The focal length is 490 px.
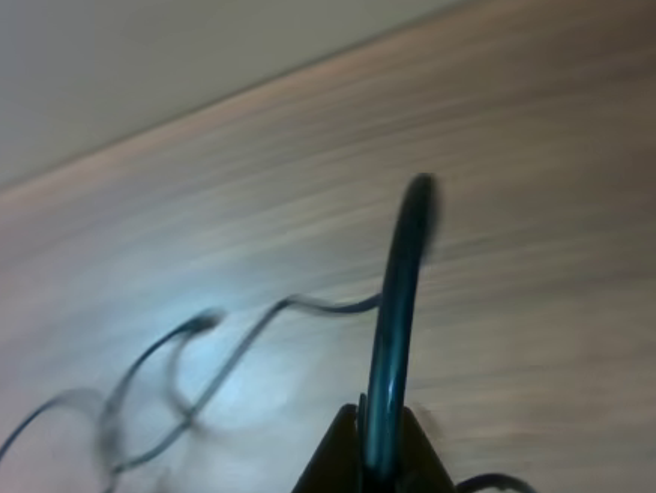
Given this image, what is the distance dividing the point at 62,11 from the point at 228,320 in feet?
0.969

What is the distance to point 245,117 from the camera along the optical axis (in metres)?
0.528

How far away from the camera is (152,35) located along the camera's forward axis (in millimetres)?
451

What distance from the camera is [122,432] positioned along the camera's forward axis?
50.5 cm

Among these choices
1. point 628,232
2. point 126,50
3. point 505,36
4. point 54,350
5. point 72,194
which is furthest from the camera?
point 72,194

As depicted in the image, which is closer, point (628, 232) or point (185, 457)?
point (628, 232)

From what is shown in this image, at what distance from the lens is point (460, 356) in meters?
0.390

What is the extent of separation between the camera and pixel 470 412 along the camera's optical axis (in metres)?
0.378

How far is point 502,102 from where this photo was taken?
16.54 inches

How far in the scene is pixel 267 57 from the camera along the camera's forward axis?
0.496m

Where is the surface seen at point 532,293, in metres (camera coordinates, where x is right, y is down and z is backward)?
(0.165, 0.038, -0.378)

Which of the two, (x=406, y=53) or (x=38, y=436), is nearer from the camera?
(x=406, y=53)

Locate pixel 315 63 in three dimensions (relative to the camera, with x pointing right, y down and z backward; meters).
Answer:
(-0.011, -0.188, -0.507)

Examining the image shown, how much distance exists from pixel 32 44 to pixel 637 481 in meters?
0.595

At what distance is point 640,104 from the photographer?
14.70 inches

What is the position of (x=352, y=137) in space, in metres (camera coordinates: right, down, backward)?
(0.024, -0.105, -0.472)

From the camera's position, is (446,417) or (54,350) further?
(54,350)

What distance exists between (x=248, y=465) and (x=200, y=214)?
0.251 meters

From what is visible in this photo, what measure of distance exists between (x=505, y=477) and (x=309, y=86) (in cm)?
40.1

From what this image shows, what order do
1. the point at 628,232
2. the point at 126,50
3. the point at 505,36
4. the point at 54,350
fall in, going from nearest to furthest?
the point at 628,232 → the point at 505,36 → the point at 126,50 → the point at 54,350

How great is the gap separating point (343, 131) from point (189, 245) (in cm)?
19.7

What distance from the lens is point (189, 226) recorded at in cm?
52.7

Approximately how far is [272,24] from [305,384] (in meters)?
0.329
